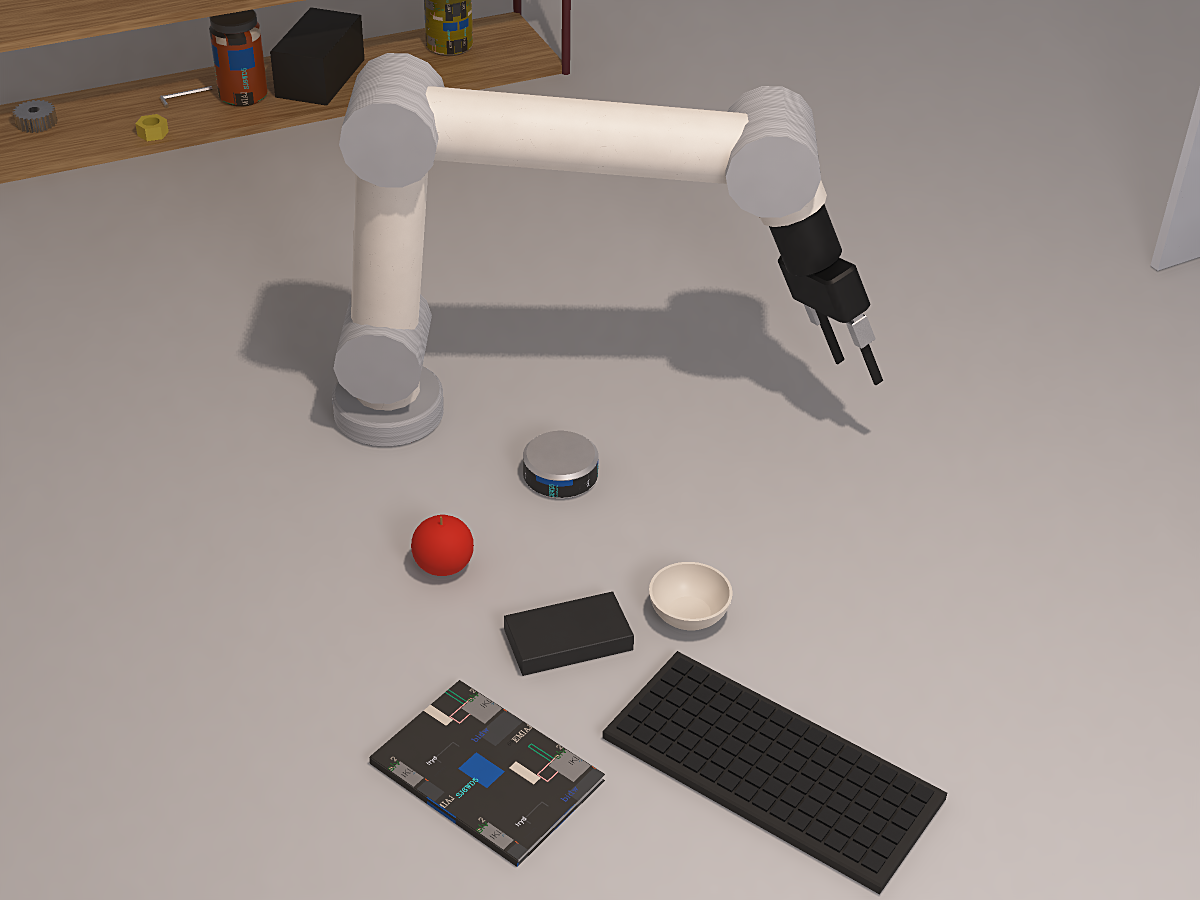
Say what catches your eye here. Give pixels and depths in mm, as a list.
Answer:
- bowl (690, 595): 1781 mm
- keyboard (777, 770): 1590 mm

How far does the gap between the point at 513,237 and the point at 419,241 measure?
479 millimetres

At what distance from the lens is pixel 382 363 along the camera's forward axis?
1.89 meters

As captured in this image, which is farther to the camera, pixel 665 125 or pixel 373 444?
pixel 373 444

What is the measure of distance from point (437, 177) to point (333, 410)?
1.806 feet

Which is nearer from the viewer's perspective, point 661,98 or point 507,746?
point 507,746

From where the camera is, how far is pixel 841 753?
1.61 m

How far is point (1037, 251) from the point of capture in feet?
7.55

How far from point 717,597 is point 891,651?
0.609 feet

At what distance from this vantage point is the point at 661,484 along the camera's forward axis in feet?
6.30

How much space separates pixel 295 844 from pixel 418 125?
70.5 centimetres

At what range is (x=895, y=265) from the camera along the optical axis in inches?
89.27

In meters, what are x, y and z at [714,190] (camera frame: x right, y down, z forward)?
(0.162, -0.367, 2.402)

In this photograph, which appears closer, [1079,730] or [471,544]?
[1079,730]

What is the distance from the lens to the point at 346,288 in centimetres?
220.1

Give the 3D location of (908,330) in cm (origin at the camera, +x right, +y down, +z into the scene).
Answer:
(39.1, -15.2, 215.6)

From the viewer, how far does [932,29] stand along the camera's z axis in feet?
9.18

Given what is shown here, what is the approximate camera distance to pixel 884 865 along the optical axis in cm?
151.5
